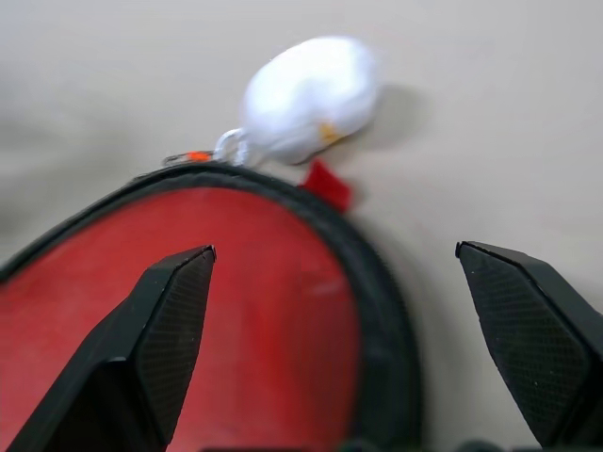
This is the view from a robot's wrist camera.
What depth does the camera see the surface at (520, 261) at? -> 7.9cm
Going by depth from the camera, is the surface at (237, 198) the nearer one relative to the surface at (340, 310)? -> no
Work out how far the surface at (168, 326) is from the camera's viewpoint. -> 7.1cm
Let me know whether the surface at (40, 246) is farther from the camera than 8.6cm. -> yes
Farther one, the surface at (322, 140) or the surface at (205, 279)? -> the surface at (322, 140)
